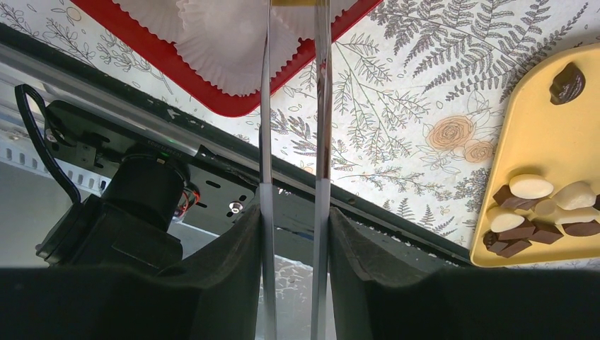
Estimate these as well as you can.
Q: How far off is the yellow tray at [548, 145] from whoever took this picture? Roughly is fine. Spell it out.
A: two hundred seventy-nine millimetres
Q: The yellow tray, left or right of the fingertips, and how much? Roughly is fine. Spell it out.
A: right by two hundred thirty-two millimetres
